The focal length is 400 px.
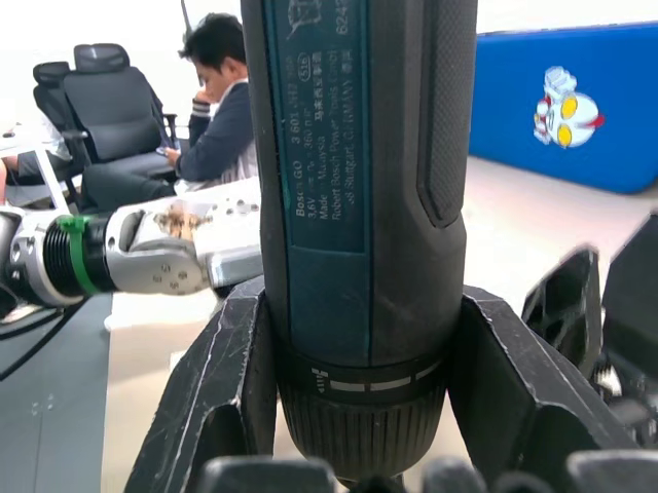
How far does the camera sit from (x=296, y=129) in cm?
5.9

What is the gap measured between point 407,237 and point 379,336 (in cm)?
1.7

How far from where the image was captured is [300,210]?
2.45 inches

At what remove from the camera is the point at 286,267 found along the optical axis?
67 millimetres

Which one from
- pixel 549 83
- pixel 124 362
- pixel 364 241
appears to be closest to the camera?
pixel 364 241

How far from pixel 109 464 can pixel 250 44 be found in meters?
0.249

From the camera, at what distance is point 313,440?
0.082 metres

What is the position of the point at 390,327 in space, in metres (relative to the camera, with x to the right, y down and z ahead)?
(0.010, 0.014, 0.065)

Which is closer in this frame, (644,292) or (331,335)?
(331,335)

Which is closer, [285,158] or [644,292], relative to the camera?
[285,158]

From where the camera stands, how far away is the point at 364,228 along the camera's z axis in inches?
2.34

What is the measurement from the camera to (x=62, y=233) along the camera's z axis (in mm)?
248

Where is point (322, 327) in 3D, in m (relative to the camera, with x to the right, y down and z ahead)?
(-0.001, 0.014, 0.067)

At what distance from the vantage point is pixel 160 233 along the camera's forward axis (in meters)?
0.247

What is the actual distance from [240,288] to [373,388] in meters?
0.034

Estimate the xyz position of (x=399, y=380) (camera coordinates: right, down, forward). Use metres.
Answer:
(0.012, 0.025, 0.070)

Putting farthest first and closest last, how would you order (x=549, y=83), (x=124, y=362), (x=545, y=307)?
(x=549, y=83) → (x=124, y=362) → (x=545, y=307)

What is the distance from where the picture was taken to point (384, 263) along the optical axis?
0.061 metres

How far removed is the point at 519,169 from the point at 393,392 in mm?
594

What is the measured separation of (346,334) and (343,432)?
24 millimetres

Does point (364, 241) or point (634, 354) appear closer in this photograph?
point (364, 241)

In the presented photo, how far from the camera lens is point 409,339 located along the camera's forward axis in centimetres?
6.7
